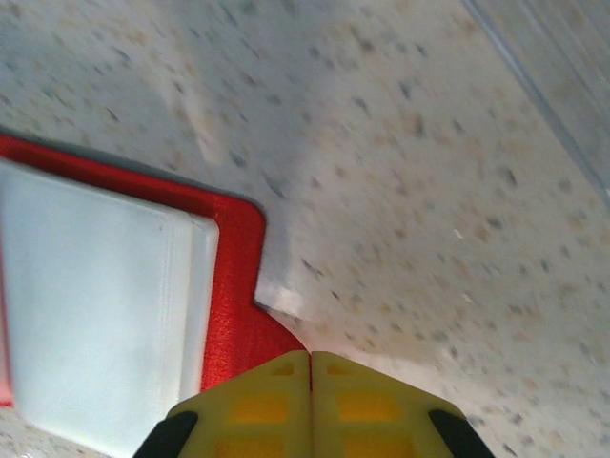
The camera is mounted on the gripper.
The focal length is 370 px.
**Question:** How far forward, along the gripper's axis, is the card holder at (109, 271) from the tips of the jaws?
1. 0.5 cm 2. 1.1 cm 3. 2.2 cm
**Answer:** 3

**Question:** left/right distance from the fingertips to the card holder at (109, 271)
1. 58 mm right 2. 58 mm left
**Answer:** 2

